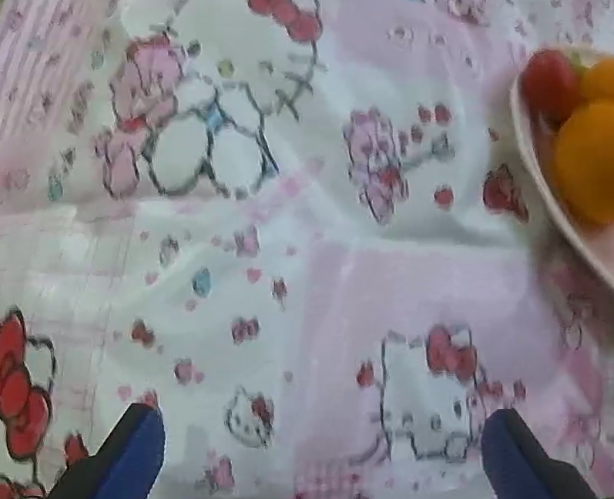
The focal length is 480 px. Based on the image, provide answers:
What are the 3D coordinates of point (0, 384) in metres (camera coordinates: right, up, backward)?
(-0.123, -0.051, -0.155)

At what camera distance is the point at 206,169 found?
182 mm

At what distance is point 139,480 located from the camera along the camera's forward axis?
0.301ft

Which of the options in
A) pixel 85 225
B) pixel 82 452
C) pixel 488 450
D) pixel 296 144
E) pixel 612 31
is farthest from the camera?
pixel 612 31

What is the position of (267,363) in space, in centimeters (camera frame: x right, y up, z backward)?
(-1.4, -3.9, -16.0)

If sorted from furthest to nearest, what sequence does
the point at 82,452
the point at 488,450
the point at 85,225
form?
the point at 85,225
the point at 82,452
the point at 488,450

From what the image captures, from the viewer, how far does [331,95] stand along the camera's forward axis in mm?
210

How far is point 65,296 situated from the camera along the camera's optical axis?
16.5 centimetres

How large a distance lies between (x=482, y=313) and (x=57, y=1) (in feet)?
0.986

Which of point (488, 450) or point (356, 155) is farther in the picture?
point (356, 155)

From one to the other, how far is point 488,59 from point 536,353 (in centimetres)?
16.5

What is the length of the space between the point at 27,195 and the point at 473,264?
20.7cm

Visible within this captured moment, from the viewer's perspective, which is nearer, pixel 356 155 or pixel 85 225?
pixel 85 225

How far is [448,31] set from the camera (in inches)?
9.47

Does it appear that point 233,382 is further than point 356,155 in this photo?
No

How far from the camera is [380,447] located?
0.156 m

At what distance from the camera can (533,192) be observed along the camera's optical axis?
0.705 feet

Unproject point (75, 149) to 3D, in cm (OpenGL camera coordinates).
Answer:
(-10.5, 4.7, -19.4)

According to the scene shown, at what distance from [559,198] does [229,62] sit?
170 millimetres

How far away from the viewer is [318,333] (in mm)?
168

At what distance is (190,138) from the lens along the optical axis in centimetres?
18.6

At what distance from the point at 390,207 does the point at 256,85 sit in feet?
0.267

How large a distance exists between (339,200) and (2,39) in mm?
226
